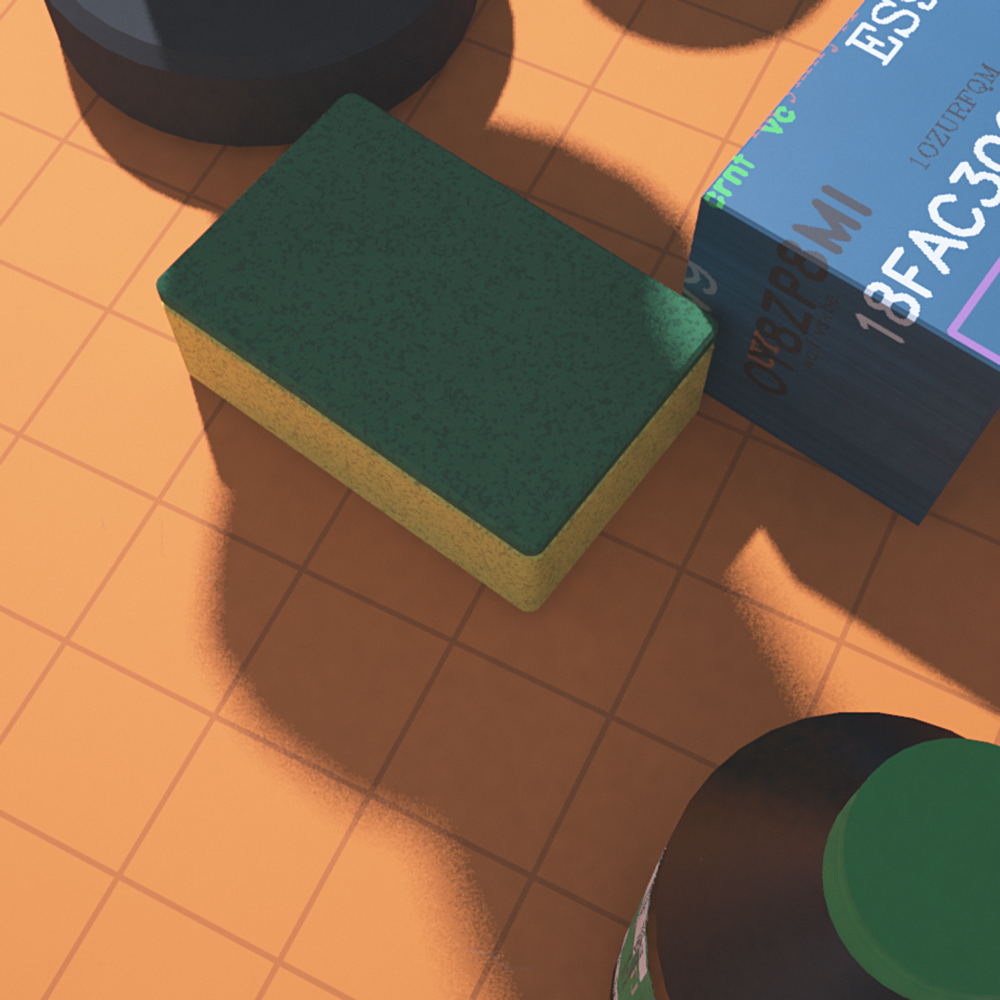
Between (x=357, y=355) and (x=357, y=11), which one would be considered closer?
(x=357, y=355)

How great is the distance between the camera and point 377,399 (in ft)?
1.10

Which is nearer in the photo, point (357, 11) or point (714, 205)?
point (714, 205)

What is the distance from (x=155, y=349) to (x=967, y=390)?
19.9 centimetres

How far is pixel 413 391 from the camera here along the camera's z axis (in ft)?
1.10

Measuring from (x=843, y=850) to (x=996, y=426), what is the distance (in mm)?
223

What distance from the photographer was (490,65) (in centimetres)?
42.6

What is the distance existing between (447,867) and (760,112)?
22.2cm

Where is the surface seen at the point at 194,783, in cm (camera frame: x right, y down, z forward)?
(-6.8, 6.3, 34.0)

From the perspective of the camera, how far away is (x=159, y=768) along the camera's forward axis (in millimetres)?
342

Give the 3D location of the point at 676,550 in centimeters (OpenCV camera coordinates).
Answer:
(4.2, 1.2, 36.4)

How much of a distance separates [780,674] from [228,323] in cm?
14.9

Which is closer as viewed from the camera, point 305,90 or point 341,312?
point 341,312

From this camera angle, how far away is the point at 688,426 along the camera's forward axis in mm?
378

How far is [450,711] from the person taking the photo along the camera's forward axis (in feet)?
1.14

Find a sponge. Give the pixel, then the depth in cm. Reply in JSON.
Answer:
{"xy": [440, 345], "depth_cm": 34.1}

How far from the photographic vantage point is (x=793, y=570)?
0.36 metres

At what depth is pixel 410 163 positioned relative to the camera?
14.27 inches
